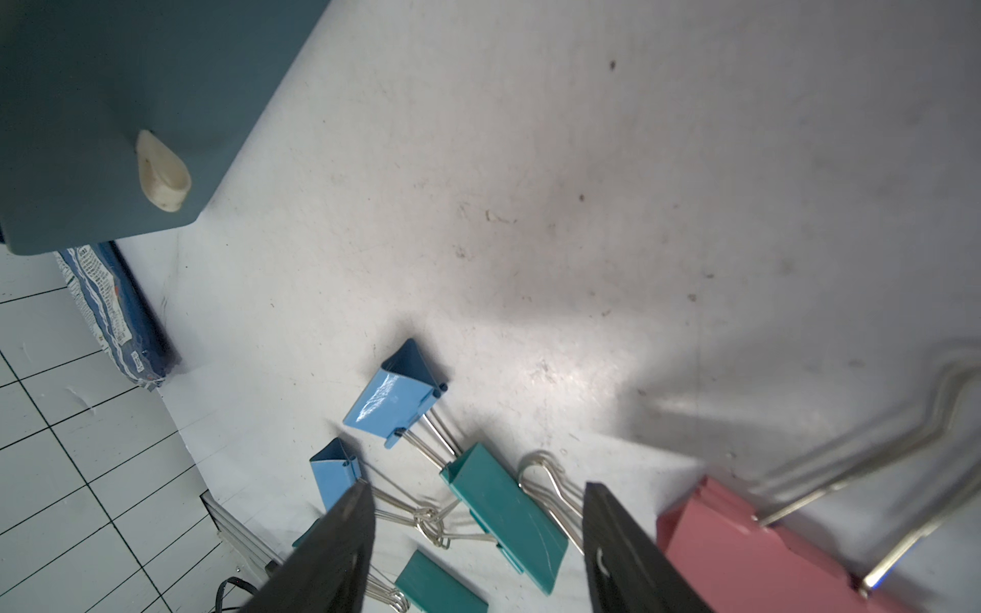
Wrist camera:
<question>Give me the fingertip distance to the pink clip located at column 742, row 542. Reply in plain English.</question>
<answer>The gap between the jaw tips and the pink clip located at column 742, row 542 is about 6.6cm.</answer>
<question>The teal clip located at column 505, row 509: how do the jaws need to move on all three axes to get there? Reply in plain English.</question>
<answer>Reaching the teal clip located at column 505, row 509 means the fingers travel 0.9cm to the right, 3.0cm down and 1.9cm forward.</answer>
